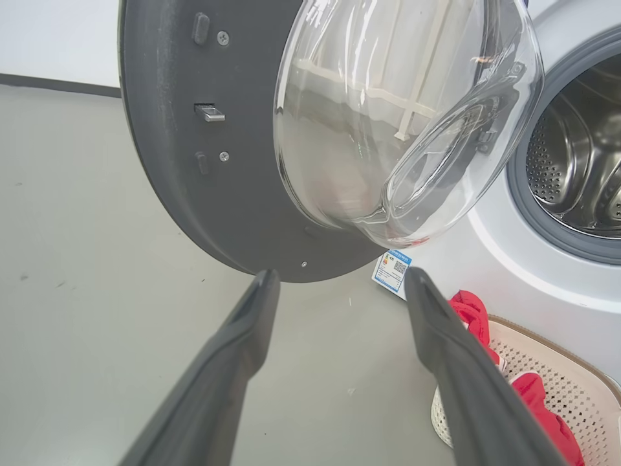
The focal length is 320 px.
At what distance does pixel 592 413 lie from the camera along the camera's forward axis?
0.487 meters

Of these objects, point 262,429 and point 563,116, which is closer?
point 262,429

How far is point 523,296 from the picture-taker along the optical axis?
559 mm

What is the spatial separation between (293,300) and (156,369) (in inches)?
11.02

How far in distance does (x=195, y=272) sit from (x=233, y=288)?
0.293 ft

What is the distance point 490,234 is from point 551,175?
0.992 feet

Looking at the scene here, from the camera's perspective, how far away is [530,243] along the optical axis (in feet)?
1.747

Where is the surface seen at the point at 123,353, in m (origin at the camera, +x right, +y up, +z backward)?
(-0.306, -0.198, -0.530)

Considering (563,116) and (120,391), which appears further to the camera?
(563,116)

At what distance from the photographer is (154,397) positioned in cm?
48.2

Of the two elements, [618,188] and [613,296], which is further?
[618,188]

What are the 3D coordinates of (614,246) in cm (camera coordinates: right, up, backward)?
(49.3, -2.0, -44.7)

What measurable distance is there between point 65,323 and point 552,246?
856mm

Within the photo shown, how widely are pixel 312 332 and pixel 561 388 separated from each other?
488mm

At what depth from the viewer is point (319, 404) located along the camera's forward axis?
1.708ft

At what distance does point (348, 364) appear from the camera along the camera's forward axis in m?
0.590

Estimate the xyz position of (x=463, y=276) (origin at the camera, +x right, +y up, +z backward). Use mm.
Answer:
(335, -95, -652)

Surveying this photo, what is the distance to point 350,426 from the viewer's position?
500 mm

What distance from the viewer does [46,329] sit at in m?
0.532

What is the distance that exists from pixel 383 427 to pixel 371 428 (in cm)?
2.1

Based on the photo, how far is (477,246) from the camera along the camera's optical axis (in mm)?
610
